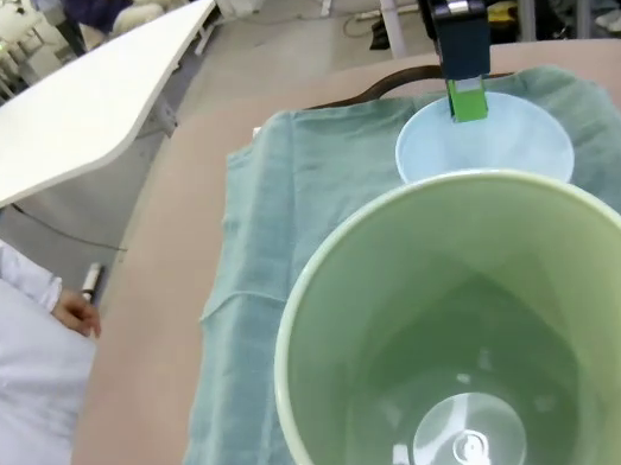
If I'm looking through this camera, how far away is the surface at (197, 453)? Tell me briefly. About 0.217 meters.
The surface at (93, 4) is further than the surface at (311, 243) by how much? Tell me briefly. About 2.271 meters.
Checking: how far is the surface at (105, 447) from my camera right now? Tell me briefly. About 0.246 meters.
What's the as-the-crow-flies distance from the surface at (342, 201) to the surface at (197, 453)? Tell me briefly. Around 0.201 meters.
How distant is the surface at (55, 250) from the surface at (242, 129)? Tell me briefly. Straight line: 1.938 meters.
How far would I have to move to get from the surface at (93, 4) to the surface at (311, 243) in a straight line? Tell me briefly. Looks like 3.258 meters.
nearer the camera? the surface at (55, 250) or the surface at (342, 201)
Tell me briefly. The closer one is the surface at (342, 201).
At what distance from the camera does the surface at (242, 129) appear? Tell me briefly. About 0.427 meters from the camera.
